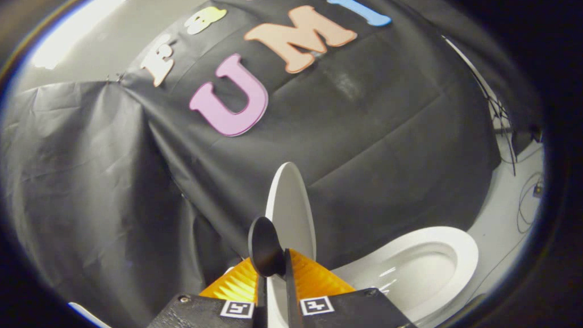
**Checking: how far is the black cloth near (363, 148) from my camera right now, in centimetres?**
Around 58.2 cm.

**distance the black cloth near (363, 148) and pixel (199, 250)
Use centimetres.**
They're about 63.8 cm apart.

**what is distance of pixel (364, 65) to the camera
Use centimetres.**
Around 52.0 cm.

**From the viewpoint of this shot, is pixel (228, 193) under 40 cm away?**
No.

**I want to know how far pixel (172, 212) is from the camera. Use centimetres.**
Looks like 48.3 cm.

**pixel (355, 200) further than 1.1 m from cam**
No.

